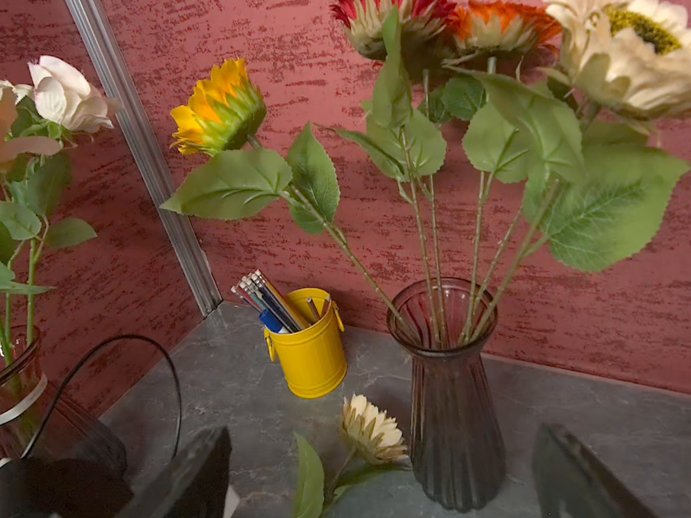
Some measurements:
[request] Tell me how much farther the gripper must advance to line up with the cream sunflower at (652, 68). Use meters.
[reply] Still 0.10 meters.
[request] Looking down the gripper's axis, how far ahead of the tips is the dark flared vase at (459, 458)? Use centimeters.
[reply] The dark flared vase at (459, 458) is 18 centimeters ahead.
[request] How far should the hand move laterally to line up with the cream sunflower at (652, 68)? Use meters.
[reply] Something like 0.11 meters right.
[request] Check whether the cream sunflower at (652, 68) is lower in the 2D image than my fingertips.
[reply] No.
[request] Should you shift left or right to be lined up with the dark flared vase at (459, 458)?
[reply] Should be right.
